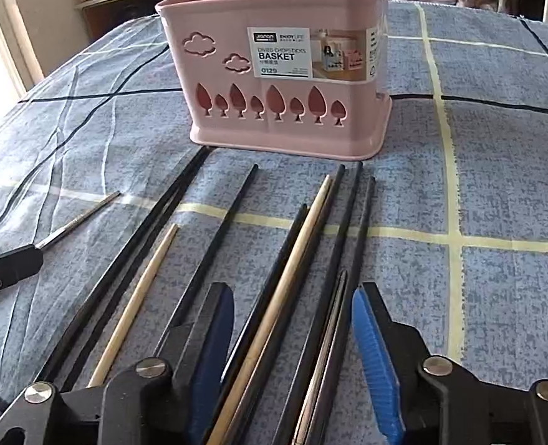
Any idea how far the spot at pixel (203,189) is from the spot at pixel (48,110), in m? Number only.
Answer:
0.297
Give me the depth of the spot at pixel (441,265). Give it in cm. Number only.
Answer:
17.6
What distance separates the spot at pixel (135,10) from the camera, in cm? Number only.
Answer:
133.1
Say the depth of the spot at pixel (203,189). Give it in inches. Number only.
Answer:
9.5
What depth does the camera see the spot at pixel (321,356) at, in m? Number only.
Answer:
0.155
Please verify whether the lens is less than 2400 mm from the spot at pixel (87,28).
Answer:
Yes.
